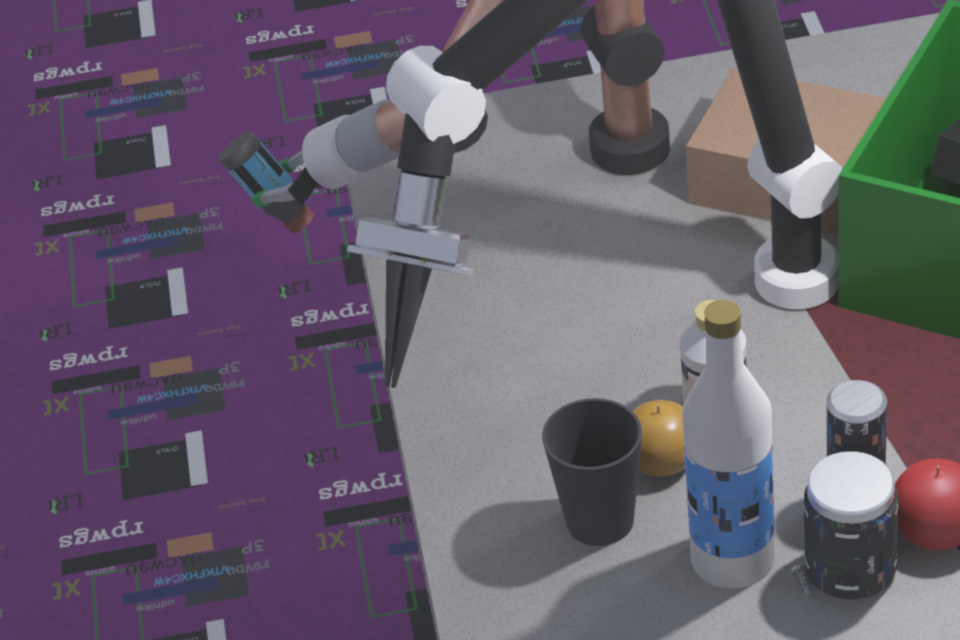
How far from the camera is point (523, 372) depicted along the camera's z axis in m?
2.53

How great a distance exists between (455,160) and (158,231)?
1.22 meters

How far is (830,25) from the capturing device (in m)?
4.13

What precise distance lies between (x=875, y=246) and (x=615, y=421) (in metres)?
0.34

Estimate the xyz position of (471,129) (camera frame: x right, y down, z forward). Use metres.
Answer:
(-0.008, -0.172, 2.323)

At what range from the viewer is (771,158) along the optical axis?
2.45m

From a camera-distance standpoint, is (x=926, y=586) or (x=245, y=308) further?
(x=245, y=308)

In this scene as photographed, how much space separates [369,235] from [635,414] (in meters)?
0.29

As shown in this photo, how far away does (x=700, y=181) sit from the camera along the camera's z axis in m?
2.67

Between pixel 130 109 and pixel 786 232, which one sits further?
pixel 130 109

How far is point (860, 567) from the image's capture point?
2242mm

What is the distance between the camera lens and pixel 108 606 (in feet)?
11.03

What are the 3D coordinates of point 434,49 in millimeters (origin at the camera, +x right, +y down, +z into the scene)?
(-41, -245, 2332)

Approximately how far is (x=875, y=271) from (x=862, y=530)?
0.37 meters

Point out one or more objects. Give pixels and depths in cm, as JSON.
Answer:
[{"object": "bottle", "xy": [728, 461], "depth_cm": 219.1}, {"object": "cup", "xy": [595, 467], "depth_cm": 226.7}]

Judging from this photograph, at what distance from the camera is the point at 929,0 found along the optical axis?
4.16 m

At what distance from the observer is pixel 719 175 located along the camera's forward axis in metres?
2.65

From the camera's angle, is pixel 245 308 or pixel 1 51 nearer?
pixel 245 308
